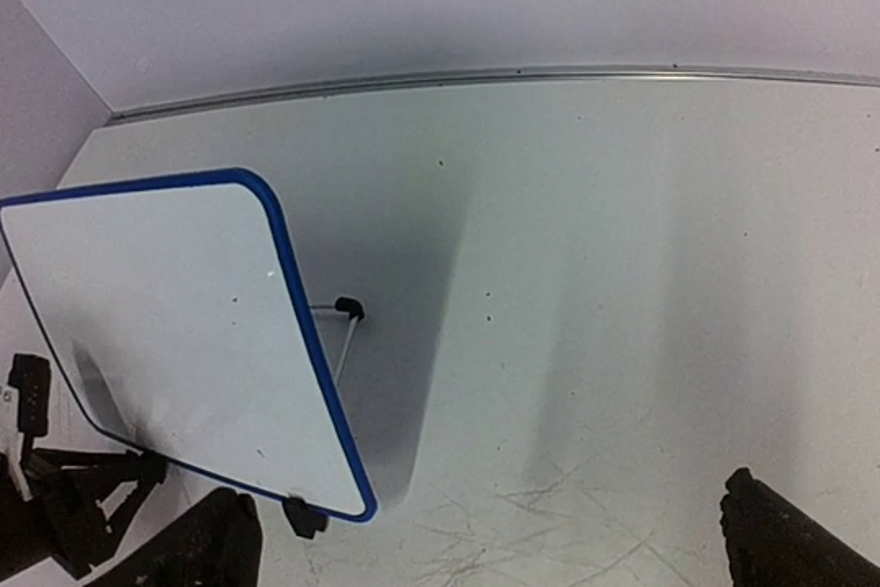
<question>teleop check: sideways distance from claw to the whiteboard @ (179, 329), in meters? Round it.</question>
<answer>Left 0.17 m.</answer>
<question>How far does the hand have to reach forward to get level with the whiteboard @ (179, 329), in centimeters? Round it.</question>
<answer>About 16 cm.</answer>
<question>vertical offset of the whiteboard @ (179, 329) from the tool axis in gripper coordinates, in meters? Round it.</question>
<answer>Down 0.08 m.</answer>
